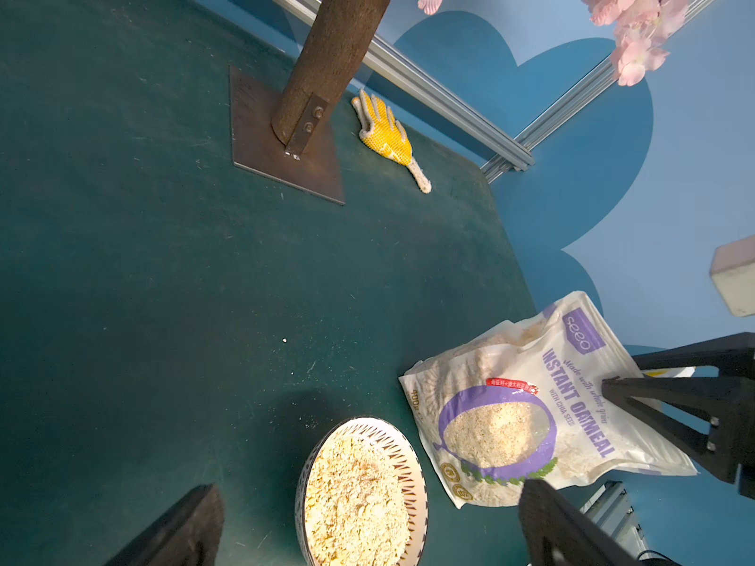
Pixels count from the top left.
How much farther forward along the gripper's axis is the bowl at (375, 431) than the fingertips? I need it in millimeters. A rough figure will do. Leave out the unit.
Answer:
129
sideways offset the bowl at (375, 431) vs gripper
I need it in millimeters. A rough figure will do.
Answer:
4 to the right
